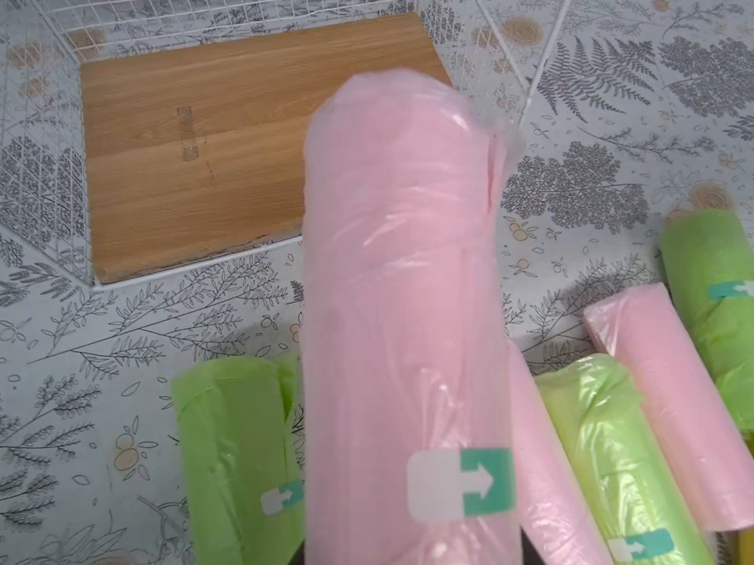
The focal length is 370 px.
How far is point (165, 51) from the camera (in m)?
0.310
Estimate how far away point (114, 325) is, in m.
0.242
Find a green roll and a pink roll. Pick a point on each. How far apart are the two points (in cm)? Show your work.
Green roll: at (662, 556), depth ≈ 18.0 cm
Pink roll: at (636, 329), depth ≈ 23.0 cm
Offset across the image ≈ 10.4 cm
Depth offset = 23.0 - 18.0 = 5.0 cm
Total distance = sqrt(offset across the image^2 + depth offset^2) = sqrt(10.4^2 + 5.0^2) = 11.5 cm
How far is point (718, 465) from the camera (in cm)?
20.0
